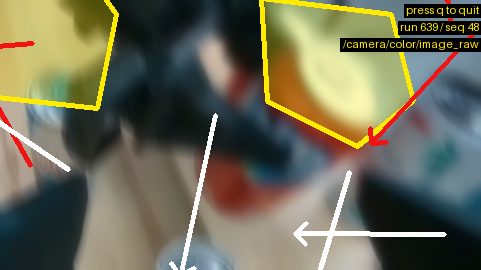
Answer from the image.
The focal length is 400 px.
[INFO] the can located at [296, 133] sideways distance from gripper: right 3.7 centimeters
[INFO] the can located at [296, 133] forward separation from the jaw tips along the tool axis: 7.7 centimeters
